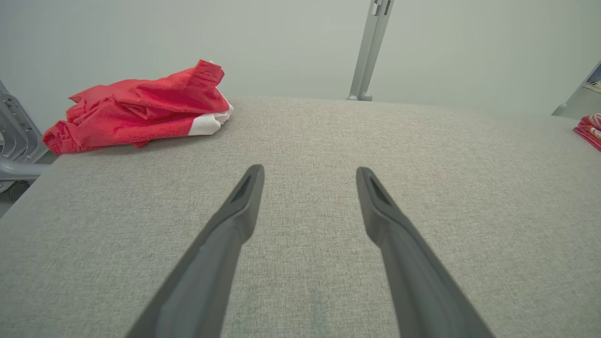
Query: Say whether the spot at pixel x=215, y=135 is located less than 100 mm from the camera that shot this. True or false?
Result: false
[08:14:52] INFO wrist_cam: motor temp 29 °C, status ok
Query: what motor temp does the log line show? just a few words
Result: 29 °C
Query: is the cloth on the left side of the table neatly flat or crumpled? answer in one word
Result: crumpled
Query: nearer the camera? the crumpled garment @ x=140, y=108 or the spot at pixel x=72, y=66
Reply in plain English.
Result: The crumpled garment @ x=140, y=108 is nearer.
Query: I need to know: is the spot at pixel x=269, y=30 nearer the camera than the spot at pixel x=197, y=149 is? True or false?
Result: false
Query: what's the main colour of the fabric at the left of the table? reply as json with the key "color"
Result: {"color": "red"}
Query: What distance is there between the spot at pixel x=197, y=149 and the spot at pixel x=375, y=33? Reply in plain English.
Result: Roughly 571 mm in a straight line.
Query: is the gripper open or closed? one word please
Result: open
